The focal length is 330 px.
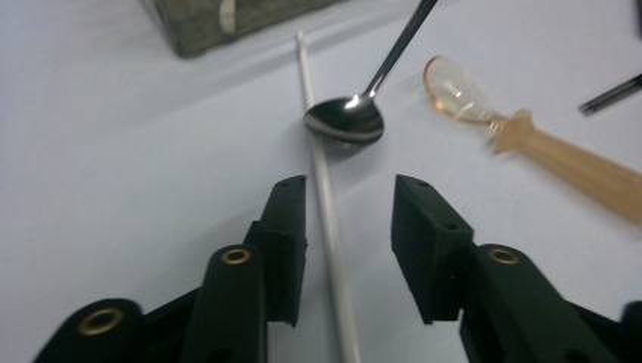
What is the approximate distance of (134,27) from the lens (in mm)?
193

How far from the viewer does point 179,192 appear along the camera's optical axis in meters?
0.145

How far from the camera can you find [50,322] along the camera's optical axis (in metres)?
0.118

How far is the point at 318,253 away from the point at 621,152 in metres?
0.168

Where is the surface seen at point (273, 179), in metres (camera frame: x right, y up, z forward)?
(-0.022, 0.001, 0.151)

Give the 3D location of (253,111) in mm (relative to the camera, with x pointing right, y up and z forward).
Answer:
(-35, 36, 169)

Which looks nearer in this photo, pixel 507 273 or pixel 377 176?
pixel 507 273

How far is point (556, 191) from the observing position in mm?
157

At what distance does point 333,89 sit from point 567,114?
130 mm

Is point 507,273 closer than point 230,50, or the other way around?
point 507,273

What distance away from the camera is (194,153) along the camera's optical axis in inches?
6.12

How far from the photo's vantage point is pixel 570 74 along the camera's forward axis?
0.642 ft

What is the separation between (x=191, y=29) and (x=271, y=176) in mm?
91

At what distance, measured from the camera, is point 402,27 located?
20.7 cm

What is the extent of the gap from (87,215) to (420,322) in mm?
143

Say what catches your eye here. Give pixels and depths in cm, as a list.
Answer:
- metal spoon (347, 120): 15.1 cm
- thin white stick (327, 204): 14.6 cm

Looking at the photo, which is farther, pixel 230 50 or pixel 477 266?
pixel 230 50

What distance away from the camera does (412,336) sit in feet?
0.404
